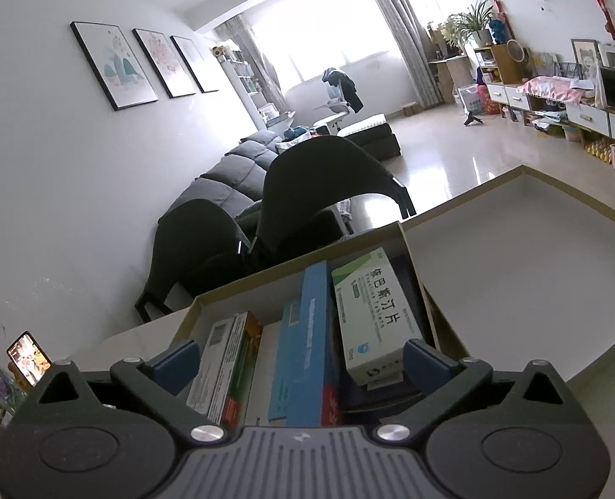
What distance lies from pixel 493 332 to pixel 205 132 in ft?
8.22

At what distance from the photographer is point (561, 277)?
0.23 metres

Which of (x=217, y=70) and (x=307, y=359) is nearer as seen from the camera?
(x=307, y=359)

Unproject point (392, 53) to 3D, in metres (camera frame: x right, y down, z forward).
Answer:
(1.213, -2.824, 3.793)

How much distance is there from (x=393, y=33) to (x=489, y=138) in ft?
8.00

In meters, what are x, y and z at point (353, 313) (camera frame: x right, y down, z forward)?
(0.033, 0.046, 0.223)

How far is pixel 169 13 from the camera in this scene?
7.650ft

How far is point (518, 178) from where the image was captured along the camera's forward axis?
377mm

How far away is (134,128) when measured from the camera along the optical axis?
1.48 meters

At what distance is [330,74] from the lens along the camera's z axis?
12.129 feet

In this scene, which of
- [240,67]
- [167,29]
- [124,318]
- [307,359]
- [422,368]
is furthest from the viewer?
[240,67]

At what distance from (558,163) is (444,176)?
2.840 ft

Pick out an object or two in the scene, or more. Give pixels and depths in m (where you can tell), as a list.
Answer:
- cardboard box (421, 265)
- green-and-white carton (377, 314): 0.209 m

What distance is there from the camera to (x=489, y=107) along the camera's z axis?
268.0 cm

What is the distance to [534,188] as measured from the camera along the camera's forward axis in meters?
0.35

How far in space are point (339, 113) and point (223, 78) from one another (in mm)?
1550

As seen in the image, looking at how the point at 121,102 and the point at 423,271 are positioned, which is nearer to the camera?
the point at 423,271

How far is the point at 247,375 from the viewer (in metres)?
0.27
